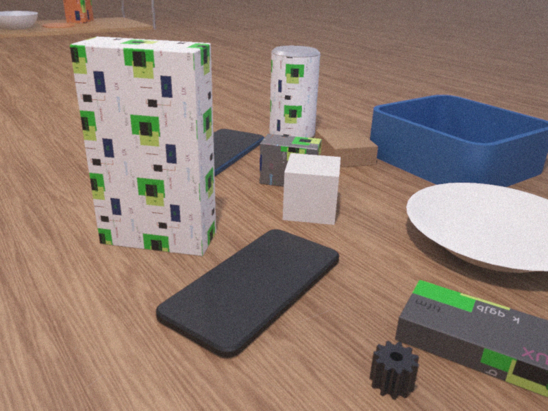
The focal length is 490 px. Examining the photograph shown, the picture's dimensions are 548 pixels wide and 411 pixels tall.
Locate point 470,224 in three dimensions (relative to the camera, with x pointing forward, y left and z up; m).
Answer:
(0.484, -0.193, -0.019)

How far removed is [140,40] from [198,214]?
14.4cm

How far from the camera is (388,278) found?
1.328ft

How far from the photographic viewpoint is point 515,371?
0.302 metres

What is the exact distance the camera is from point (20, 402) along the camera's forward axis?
0.284 m

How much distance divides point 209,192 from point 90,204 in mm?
156

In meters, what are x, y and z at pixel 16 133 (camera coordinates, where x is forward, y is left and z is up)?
(0.696, 0.364, 0.102)

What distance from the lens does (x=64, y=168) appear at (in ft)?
1.935

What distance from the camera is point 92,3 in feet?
7.917

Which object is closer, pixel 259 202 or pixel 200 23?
pixel 259 202

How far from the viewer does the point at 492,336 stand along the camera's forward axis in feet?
1.031

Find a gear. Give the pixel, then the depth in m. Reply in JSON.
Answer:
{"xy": [394, 370], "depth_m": 0.287}

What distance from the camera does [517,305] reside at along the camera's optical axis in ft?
1.237

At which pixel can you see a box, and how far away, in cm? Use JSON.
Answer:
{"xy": [348, 146], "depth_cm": 60.9}

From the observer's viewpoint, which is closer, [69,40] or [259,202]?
[259,202]

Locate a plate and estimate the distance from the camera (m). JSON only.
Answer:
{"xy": [485, 225], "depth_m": 0.483}

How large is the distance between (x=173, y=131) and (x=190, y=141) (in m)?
0.015

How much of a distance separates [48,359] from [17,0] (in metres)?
2.677

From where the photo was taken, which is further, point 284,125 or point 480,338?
point 284,125

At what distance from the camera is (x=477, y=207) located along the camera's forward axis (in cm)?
50.7
